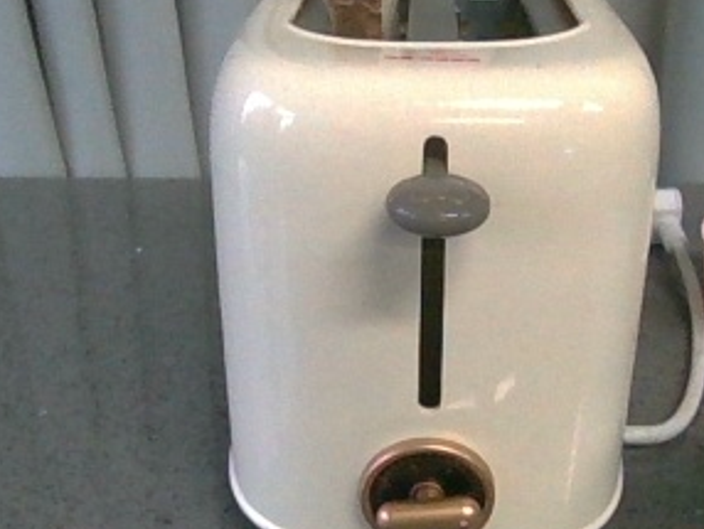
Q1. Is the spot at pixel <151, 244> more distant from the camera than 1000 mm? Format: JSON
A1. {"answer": false}

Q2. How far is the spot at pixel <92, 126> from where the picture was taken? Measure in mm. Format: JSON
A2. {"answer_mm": 642}

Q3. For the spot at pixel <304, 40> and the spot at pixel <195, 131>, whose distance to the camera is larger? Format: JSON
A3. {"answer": "spot at pixel <195, 131>"}

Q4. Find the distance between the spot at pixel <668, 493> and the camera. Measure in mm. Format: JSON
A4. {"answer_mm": 348}

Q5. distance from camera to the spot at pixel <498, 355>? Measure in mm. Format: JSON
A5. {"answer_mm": 267}

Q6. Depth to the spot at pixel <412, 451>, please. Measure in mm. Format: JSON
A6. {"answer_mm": 274}

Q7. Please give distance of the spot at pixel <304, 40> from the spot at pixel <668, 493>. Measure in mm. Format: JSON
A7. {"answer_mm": 206}

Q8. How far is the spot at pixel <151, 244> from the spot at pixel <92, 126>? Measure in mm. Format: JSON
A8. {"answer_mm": 124}

